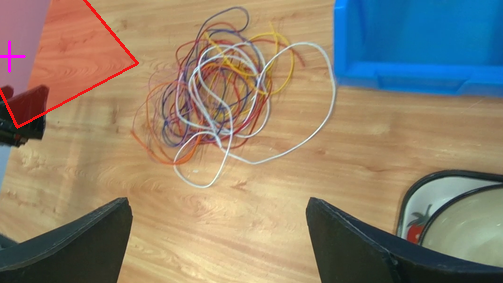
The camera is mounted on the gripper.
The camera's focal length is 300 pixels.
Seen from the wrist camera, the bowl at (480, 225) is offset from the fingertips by 22.1 centimetres to the right.
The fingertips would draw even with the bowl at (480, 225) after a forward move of 4.2 centimetres.
